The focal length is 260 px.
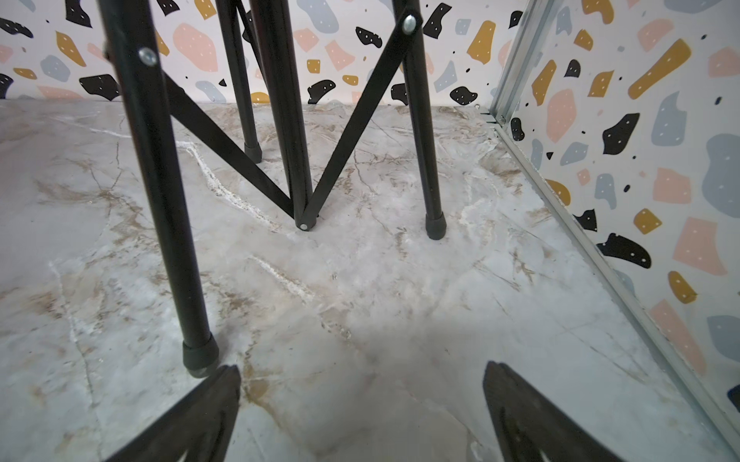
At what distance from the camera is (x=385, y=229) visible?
245mm

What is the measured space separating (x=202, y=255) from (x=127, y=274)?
54 mm

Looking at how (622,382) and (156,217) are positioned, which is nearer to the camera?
(156,217)

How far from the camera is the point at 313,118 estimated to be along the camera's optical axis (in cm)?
37.7

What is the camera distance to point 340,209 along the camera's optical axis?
26.0 centimetres

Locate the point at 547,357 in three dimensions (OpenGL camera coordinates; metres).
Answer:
(0.126, -0.082, -0.177)

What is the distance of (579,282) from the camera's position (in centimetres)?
21.7

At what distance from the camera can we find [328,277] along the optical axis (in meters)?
0.21

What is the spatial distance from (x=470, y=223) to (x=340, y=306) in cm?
14.9

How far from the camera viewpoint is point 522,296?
0.21 meters

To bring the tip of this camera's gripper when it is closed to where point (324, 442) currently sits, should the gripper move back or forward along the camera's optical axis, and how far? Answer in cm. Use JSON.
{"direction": "forward", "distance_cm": 4.9}

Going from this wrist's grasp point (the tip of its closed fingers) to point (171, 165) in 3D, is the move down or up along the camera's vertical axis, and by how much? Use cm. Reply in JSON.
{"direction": "up", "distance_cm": 7.4}

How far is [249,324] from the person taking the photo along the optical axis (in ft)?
0.60

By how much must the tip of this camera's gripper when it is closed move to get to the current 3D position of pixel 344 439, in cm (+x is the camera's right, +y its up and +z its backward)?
(-1.1, -5.9, -4.9)

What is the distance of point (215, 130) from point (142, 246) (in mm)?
157

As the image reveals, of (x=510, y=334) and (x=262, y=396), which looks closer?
(x=262, y=396)

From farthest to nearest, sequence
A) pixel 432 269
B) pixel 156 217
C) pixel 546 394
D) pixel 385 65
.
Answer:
pixel 432 269
pixel 546 394
pixel 385 65
pixel 156 217

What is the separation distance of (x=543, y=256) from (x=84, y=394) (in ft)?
1.12

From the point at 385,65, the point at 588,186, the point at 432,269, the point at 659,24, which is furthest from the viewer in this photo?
the point at 588,186

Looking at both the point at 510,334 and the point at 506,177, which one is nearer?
the point at 510,334

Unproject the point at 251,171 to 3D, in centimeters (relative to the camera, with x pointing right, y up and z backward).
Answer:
(-7.2, 3.5, -16.6)

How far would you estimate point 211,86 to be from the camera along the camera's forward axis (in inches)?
16.68

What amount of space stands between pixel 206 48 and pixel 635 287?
61.1cm

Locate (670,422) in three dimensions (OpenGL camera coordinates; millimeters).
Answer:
(185, -108, -156)

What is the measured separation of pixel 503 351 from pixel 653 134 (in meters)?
0.25

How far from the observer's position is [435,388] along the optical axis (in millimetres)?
162

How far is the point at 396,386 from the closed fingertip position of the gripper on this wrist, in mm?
81
